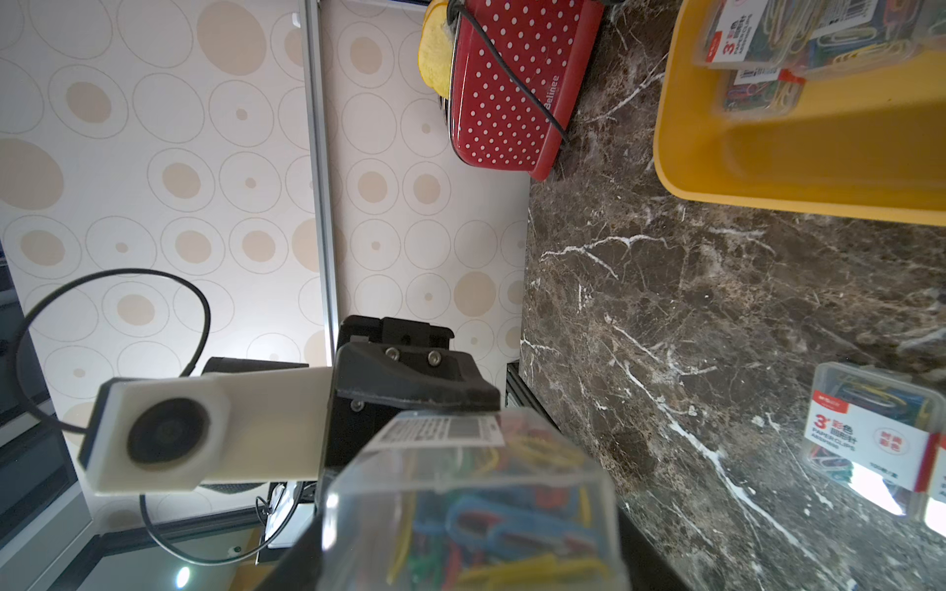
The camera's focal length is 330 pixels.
### Which way to the shallow yellow plastic storage tub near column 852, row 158 from the tool tip, left or right?
Right

